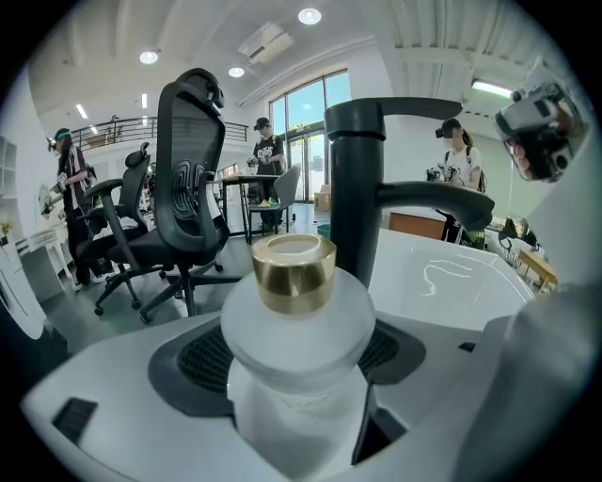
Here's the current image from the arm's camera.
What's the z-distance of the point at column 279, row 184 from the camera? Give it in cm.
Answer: 117.9 centimetres
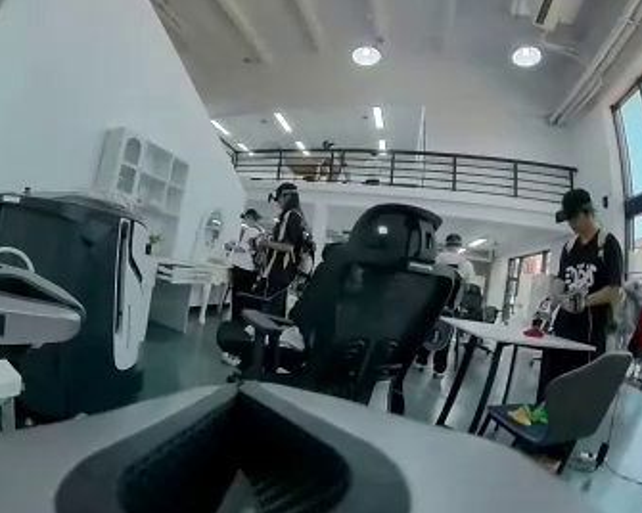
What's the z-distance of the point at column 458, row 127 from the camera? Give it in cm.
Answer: 525.7 centimetres
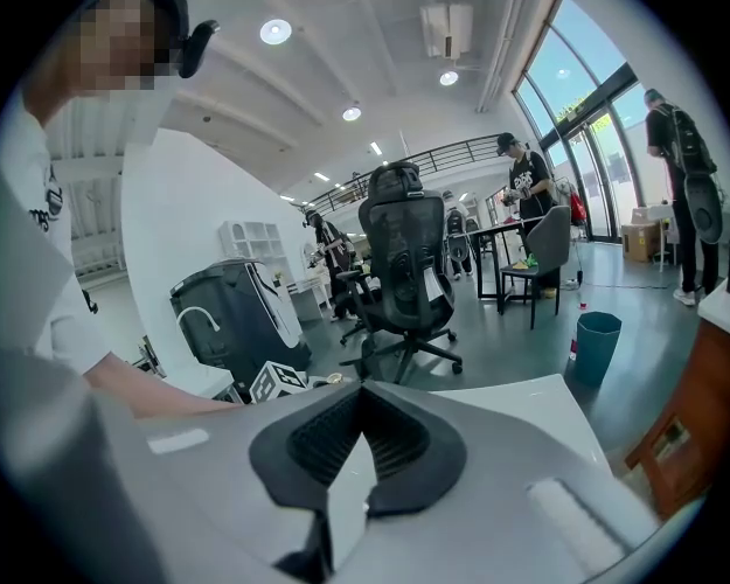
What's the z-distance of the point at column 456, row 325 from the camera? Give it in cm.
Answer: 139.7 centimetres
